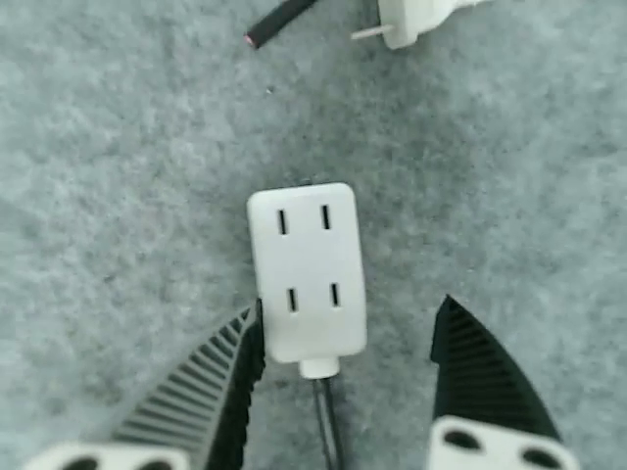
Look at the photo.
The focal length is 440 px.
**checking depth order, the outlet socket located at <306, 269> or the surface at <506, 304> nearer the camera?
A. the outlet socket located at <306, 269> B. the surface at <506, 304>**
A.

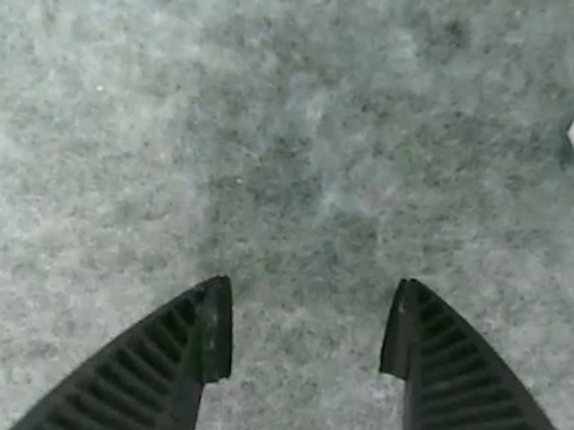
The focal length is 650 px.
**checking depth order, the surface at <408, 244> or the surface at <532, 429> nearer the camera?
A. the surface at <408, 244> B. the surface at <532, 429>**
B.

